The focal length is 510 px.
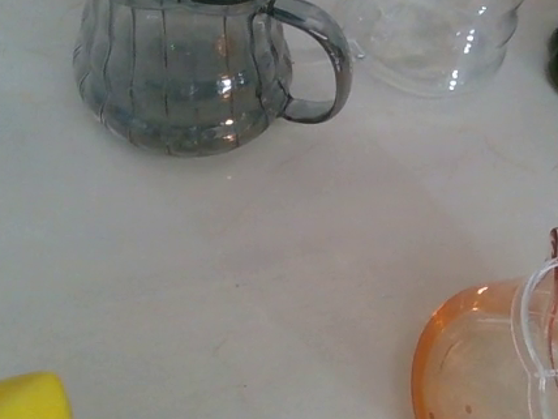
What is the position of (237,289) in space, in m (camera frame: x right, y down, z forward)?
(-0.019, 0.037, 0.240)

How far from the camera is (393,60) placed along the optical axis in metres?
0.315

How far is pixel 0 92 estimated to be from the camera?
10.54 inches

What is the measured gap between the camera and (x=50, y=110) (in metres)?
0.267

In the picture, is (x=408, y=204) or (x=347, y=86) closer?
(x=347, y=86)

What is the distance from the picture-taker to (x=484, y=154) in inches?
11.60

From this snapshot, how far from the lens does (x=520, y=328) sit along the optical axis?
9.84 inches

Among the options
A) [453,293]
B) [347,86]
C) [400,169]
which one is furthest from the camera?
[400,169]

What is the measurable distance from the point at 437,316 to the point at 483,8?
232 millimetres

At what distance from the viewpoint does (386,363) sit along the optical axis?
0.766 feet

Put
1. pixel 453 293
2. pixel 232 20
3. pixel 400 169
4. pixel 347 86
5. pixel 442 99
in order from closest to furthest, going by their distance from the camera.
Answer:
pixel 232 20
pixel 347 86
pixel 453 293
pixel 400 169
pixel 442 99

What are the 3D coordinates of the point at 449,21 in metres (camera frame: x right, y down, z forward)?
(0.116, -0.128, 0.340)

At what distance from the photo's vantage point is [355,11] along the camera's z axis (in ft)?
1.085

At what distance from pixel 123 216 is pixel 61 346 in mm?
63

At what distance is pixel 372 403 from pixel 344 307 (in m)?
0.045

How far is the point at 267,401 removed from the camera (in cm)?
22.0

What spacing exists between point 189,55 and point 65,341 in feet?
0.426

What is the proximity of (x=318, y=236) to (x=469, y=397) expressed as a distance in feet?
0.339

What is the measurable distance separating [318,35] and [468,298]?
14.7cm

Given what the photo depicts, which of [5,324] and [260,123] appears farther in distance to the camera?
[260,123]

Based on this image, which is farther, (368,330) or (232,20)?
(368,330)

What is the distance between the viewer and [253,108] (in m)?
0.249

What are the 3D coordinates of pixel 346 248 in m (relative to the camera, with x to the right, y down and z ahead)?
(0.034, 0.020, 0.256)
